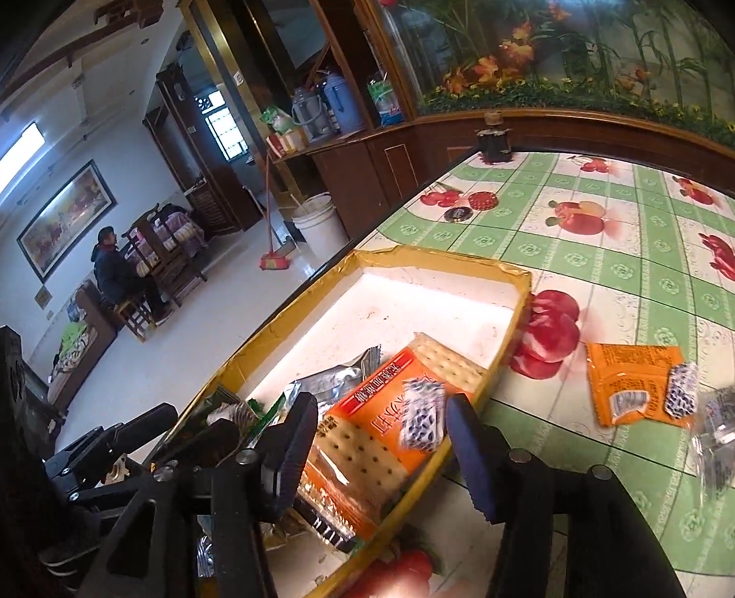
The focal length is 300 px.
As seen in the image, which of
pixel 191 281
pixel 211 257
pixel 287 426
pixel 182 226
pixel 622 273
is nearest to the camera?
pixel 287 426

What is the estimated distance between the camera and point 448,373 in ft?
0.529

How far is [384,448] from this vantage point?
12.8 cm

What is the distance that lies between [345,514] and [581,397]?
0.505ft

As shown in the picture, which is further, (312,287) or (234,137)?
(234,137)

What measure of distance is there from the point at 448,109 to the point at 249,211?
302.5 cm

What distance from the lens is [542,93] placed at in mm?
791

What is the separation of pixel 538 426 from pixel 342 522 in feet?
0.409

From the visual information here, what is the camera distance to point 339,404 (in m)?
0.150

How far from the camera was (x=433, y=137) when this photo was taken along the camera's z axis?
119.3cm

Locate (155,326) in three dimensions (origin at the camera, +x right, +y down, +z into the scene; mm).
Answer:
(-2263, 239, 2568)

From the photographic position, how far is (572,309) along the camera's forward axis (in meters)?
0.193

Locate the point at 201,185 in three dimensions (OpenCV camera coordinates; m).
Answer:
(-2.212, -1.551, 3.322)

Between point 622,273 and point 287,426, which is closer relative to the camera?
point 287,426

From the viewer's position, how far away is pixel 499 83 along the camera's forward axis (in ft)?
2.841

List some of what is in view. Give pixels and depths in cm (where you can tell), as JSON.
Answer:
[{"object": "orange cracker pack", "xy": [371, 453], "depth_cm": 12.6}, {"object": "clear bag", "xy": [728, 424]}, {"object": "green fruit-print tablecloth", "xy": [613, 279], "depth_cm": 19.3}, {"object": "small white-and-blue spotted candy", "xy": [422, 420], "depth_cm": 13.5}, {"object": "orange packet", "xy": [627, 386], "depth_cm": 11.9}, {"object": "yellow-rimmed tray", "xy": [436, 261], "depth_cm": 23.5}]

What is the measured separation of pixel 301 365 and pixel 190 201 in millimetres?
4575

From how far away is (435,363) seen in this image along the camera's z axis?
0.169 metres
